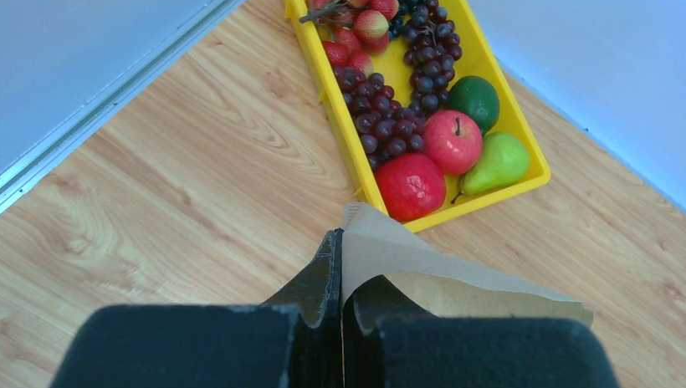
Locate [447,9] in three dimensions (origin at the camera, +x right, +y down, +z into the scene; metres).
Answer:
(0.149, -0.262, 0.510)

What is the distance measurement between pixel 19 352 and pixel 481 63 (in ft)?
1.892

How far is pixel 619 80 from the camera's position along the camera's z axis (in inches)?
20.50

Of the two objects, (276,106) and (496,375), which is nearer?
(496,375)

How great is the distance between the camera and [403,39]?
20.31 inches

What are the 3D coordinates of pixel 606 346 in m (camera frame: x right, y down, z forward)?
(0.347, 0.201, 0.469)

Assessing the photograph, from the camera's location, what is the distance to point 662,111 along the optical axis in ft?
1.713

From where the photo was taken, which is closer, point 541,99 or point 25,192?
point 25,192

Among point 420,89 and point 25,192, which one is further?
point 420,89

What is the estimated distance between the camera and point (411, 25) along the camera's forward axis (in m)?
0.486

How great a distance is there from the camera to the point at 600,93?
1.797 feet

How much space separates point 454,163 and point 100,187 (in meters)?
0.368

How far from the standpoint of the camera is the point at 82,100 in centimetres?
37.1

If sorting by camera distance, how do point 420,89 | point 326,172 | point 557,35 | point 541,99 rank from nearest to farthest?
point 326,172
point 420,89
point 557,35
point 541,99

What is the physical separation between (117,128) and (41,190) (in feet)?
0.290

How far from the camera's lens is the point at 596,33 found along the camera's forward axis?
0.489 m

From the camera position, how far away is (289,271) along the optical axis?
37.8 centimetres

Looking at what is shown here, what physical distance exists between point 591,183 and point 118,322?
0.658 metres

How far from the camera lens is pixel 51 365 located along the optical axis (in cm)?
29.7

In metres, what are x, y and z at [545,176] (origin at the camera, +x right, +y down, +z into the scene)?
(0.249, -0.021, 0.443)

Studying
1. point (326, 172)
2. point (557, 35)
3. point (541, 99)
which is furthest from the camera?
point (541, 99)

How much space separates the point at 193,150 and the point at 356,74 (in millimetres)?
201

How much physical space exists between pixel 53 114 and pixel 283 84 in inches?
9.31
